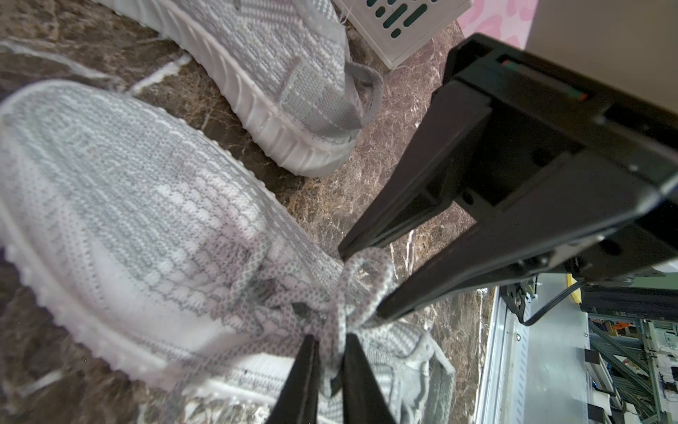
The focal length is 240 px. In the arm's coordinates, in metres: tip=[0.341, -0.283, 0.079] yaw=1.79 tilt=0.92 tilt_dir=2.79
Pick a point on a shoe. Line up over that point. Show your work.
Shoe: at (163, 257)
Where the gripper would land: (270, 323)
Offset right in the image: about -0.059 m
Offset up in the image: about 0.033 m
Image right, in the arm's axes = (cos(yaw), sin(yaw)) = (cos(1.79), sin(1.79)) = (-0.217, 0.976)
Image up, in the arm's axes = (-sin(yaw), cos(yaw)) = (-0.976, -0.217)
Move = offset right * image right + offset up * image up = -0.059 * (-0.217, 0.976) + 0.033 * (-0.976, -0.217) = (-0.019, -0.065) m
Goal = tip + move = (0.341, -0.283) + (-0.019, -0.065) = (0.322, -0.348) m
Distance to move = sqrt((-0.019)^2 + (-0.065)^2) = 0.068 m
Lined up to begin with (within 0.02 m)? 0.068 >= 0.02, so no
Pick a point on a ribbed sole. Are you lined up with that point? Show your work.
Ribbed sole: at (297, 153)
Where the gripper would land: (270, 323)
Offset right in the image: about -0.001 m
Offset up in the image: about 0.092 m
Image right, in the arm's axes = (cos(yaw), sin(yaw)) = (cos(1.79), sin(1.79)) = (-0.217, 0.976)
Image up, in the arm's axes = (-sin(yaw), cos(yaw)) = (-0.976, -0.217)
Move = offset right * image right + offset up * image up = -0.001 * (-0.217, 0.976) + 0.092 * (-0.976, -0.217) = (-0.090, -0.021) m
Goal = tip + move = (0.341, -0.283) + (-0.090, -0.021) = (0.251, -0.304) m
Distance to move = sqrt((-0.090)^2 + (-0.021)^2) = 0.092 m
Lined up (within 0.02 m)? 0.092 >= 0.02, so no
